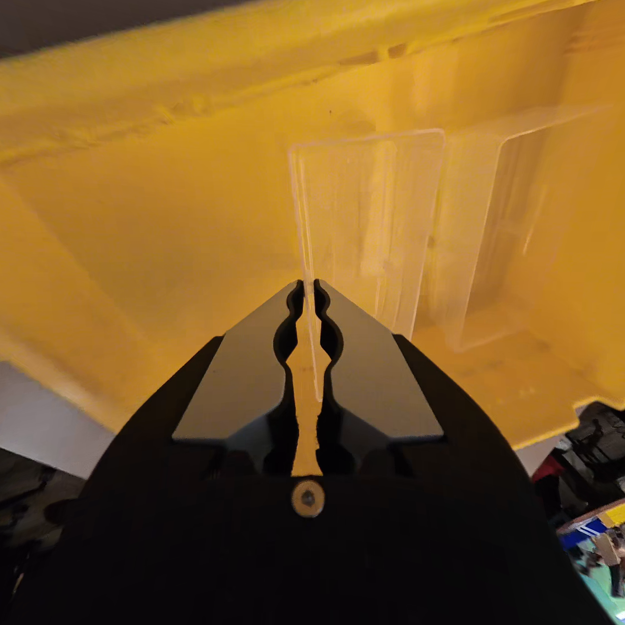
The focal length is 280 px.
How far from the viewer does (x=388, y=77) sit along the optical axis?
122 millimetres

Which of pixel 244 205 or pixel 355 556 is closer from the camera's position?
pixel 355 556

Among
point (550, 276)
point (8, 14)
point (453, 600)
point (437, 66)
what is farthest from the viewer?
point (550, 276)

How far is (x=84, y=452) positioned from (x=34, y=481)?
5.719ft

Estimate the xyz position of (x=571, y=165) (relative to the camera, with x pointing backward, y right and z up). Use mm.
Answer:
(-153, 145, 83)

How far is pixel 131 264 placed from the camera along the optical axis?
144mm

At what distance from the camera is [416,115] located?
0.134 m

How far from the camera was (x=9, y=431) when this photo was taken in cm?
19.5

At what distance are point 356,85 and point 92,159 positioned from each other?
11.7 centimetres

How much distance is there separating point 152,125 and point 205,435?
120 millimetres

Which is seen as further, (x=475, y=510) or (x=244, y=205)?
(x=244, y=205)

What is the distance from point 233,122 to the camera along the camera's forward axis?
0.385 ft

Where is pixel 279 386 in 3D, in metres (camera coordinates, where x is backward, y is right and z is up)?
(-0.077, -0.009, -0.020)

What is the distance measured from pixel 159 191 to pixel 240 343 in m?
0.088

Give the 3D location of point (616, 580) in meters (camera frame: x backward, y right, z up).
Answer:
(-2.612, 2.788, -2.450)

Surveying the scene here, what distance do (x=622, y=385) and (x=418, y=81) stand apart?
0.698 feet

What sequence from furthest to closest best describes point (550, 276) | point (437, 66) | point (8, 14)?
point (550, 276) → point (437, 66) → point (8, 14)

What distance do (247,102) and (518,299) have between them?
230 millimetres

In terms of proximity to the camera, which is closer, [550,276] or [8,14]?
[8,14]

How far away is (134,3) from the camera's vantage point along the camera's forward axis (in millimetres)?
91

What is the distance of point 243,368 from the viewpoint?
8.3 cm

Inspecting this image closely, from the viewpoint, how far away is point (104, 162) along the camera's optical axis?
0.114 metres

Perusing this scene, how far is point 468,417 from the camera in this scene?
0.069 meters
